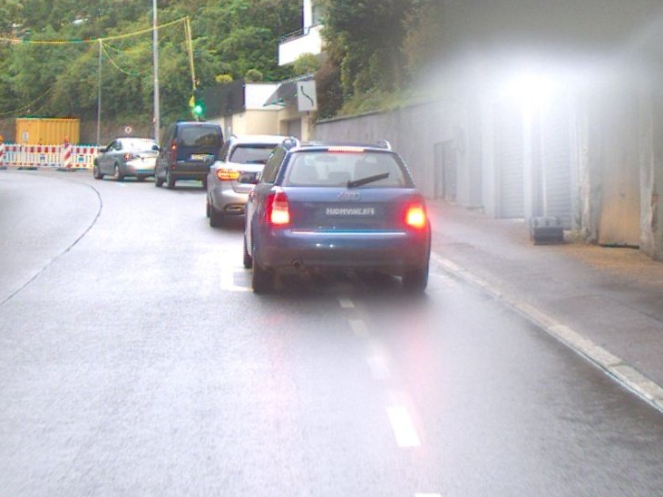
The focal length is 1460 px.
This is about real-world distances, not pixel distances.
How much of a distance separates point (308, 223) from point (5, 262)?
18.7 feet

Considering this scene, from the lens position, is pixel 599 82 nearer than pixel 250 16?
Yes

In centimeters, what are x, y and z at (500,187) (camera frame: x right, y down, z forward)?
(304, -105, 2621)

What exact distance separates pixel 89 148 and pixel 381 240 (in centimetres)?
5263

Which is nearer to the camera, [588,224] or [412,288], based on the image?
[412,288]

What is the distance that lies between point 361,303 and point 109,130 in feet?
196

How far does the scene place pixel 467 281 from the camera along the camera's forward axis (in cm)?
1581

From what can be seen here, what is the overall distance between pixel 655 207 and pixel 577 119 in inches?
152

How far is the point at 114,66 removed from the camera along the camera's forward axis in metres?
70.6

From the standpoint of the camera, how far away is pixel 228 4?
67.8m

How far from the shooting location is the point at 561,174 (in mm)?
22339

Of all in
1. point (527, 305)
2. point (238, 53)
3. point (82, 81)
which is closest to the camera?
point (527, 305)

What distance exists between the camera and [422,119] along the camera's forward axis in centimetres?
3316

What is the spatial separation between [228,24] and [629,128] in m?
50.8

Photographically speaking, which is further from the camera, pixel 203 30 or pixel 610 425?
pixel 203 30

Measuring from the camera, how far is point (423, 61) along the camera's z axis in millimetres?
36105

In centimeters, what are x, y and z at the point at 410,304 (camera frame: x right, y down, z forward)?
(74, 49, 1379)

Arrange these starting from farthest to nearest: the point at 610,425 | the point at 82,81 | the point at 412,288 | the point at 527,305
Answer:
the point at 82,81 → the point at 412,288 → the point at 527,305 → the point at 610,425

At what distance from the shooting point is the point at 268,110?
55.9 metres

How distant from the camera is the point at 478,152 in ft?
92.3

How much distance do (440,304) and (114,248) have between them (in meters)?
6.93

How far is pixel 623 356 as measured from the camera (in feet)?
33.0

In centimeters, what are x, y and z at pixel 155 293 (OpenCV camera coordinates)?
(-169, 41, 1425)
